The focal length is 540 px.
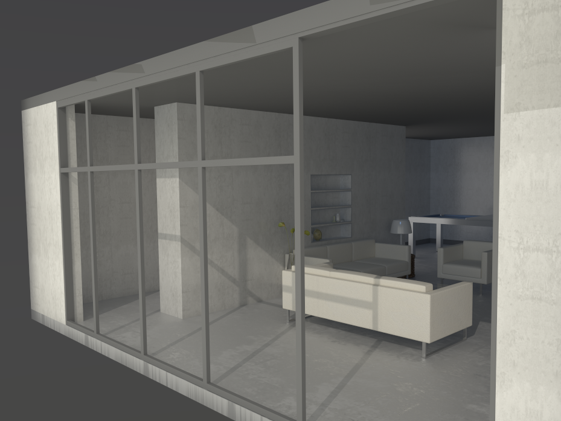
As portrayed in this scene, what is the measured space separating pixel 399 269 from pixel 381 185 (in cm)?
165

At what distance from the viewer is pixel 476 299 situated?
23.1 ft

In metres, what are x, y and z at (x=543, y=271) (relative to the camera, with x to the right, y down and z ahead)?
(1.12, 0.26, 2.26)

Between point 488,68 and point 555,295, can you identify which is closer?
point 555,295

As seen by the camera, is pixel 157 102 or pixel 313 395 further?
pixel 157 102

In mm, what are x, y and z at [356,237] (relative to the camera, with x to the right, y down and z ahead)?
(1205, 431, 8466)

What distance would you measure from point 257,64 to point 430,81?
1745 mm

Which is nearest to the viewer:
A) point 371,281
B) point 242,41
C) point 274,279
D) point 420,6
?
point 420,6

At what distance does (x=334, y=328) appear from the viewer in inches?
226

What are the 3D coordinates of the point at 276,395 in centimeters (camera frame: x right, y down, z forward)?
(-3, 139, 401)

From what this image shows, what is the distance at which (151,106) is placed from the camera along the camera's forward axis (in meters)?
6.38

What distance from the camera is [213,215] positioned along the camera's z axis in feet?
21.4

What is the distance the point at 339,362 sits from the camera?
4.70 m

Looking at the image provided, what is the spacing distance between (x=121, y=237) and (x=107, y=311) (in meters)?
1.21

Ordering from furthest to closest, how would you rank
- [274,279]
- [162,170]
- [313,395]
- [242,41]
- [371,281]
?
[274,279] → [162,170] → [371,281] → [313,395] → [242,41]

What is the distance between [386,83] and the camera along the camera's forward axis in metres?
4.99

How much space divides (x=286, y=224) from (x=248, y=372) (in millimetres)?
3136

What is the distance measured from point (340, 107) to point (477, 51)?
9.78 ft

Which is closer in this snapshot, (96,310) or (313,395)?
(313,395)

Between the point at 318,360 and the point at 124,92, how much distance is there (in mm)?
3204

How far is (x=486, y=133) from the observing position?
11.0 metres

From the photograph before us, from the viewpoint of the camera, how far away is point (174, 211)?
6.26m

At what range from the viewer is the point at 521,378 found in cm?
235
